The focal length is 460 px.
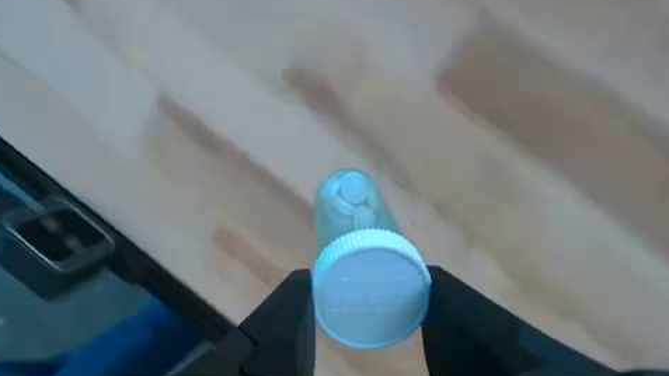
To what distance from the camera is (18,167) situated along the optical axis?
28.8cm

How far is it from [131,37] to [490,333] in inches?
9.90

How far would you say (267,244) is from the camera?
0.260 m

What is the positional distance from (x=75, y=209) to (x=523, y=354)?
0.923ft

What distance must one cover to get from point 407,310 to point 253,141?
0.568 ft

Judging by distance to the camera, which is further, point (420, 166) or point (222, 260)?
point (222, 260)

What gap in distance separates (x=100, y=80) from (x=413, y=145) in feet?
0.600

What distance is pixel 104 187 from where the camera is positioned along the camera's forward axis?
27.6cm

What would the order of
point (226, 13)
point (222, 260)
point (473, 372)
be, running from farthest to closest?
1. point (222, 260)
2. point (226, 13)
3. point (473, 372)

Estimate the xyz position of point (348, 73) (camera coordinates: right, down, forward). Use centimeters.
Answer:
(0.7, -5.7, 23.2)

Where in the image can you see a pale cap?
(369, 289)

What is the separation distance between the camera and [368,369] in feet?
0.863

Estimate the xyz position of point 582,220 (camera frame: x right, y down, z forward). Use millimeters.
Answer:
(121, 16, 222)

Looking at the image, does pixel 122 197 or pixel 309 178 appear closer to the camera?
pixel 309 178

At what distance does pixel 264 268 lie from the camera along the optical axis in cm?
26.4

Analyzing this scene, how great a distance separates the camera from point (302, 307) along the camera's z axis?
83 mm

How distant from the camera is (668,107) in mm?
205

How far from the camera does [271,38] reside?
0.236 m
